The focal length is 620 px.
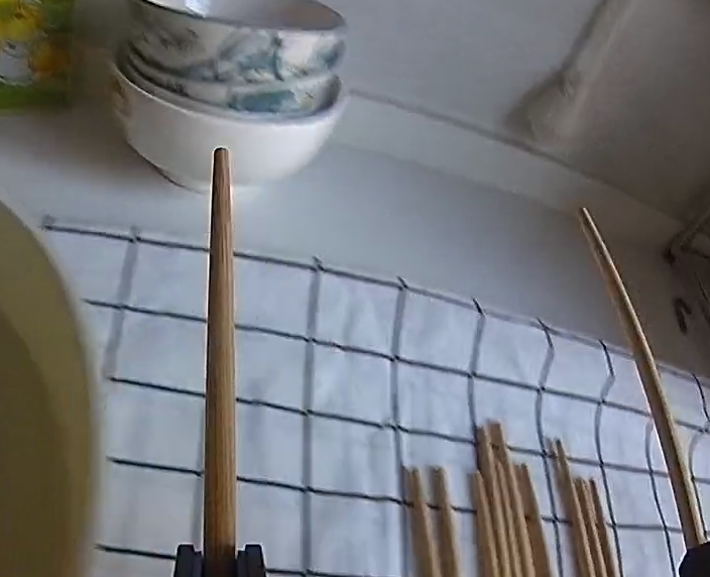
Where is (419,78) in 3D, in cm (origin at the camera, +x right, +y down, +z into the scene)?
(5.3, -15.9, 44.8)

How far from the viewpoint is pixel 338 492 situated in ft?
0.878

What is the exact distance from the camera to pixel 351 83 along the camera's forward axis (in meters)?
0.446

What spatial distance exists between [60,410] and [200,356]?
0.264 feet

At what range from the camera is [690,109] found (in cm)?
46.4

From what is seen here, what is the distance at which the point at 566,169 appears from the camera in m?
0.502

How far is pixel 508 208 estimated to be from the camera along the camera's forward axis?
497 mm

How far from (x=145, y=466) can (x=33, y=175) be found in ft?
0.680

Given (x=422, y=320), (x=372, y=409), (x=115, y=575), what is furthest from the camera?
(x=422, y=320)

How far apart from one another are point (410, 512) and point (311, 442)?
0.058 meters

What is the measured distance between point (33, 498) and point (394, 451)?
171 millimetres

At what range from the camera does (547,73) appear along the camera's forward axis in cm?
44.9

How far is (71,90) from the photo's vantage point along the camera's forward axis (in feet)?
1.264

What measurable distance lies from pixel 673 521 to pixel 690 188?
1.059ft

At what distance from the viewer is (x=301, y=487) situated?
0.861 feet

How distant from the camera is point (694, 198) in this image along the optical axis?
534 mm

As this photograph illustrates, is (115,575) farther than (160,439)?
No

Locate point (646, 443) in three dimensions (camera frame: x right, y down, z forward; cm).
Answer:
(19.9, 9.1, 37.2)

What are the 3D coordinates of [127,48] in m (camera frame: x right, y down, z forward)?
(-0.116, -0.136, 0.306)

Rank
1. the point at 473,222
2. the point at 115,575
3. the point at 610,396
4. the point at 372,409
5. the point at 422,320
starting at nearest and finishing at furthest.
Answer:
the point at 115,575 → the point at 372,409 → the point at 422,320 → the point at 610,396 → the point at 473,222

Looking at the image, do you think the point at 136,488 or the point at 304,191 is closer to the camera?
the point at 136,488

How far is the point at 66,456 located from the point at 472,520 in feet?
0.634
